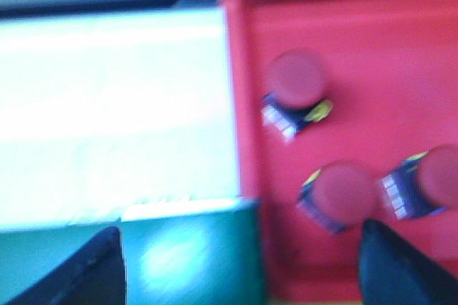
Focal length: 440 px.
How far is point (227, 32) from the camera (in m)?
0.330
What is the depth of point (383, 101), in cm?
34.2
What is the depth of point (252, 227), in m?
0.260
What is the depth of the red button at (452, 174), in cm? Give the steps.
Real size: about 3.3 cm
Edges: (452, 145), (452, 207)
Size in the image = 207 - 145 = 62 px
Distance = focal length * real size / size in the image = 440 * 3.3 / 62 = 23.4 cm
